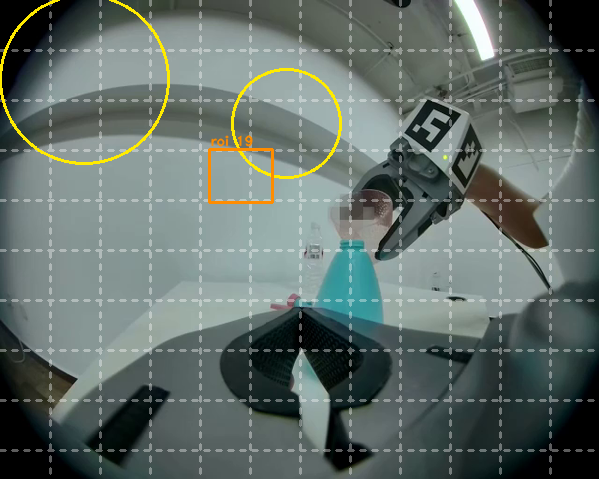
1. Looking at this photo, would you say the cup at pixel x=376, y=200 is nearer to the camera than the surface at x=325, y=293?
no
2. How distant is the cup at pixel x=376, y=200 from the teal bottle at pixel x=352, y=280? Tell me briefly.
Approximately 12.0 cm.
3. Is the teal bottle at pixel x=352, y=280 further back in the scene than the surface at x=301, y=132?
no
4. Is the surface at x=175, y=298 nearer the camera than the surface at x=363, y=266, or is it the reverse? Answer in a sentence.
It's the surface at x=363, y=266.
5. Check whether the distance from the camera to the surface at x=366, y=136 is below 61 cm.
no
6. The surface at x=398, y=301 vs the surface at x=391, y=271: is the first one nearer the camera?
yes
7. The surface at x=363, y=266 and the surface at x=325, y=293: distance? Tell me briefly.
Just about 4.6 cm.
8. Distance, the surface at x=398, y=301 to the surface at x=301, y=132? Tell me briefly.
About 82.9 cm.
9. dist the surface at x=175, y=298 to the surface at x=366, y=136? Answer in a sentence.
The distance is about 122.9 cm.
